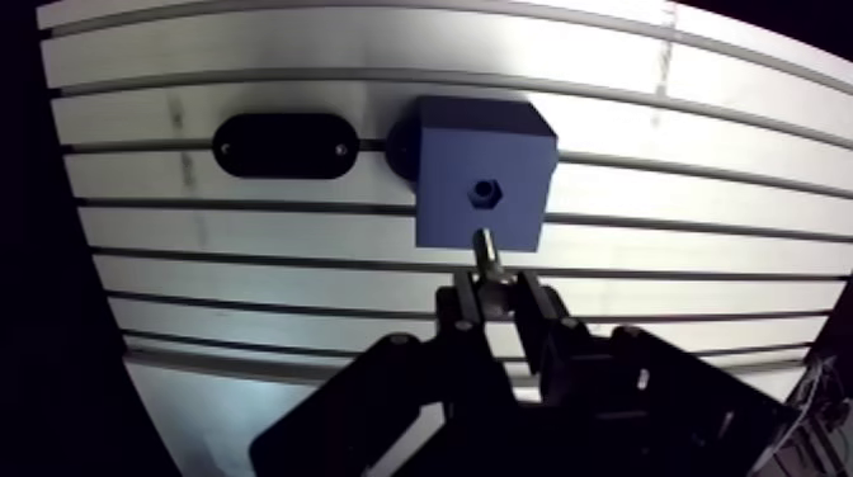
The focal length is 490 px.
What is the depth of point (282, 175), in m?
0.326
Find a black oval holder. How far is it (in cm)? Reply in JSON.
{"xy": [282, 143], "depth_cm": 31.7}
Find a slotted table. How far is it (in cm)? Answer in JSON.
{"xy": [711, 216], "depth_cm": 35.0}
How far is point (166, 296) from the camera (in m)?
0.405
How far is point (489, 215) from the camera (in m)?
0.277
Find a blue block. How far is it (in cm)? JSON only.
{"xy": [482, 171], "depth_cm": 26.4}
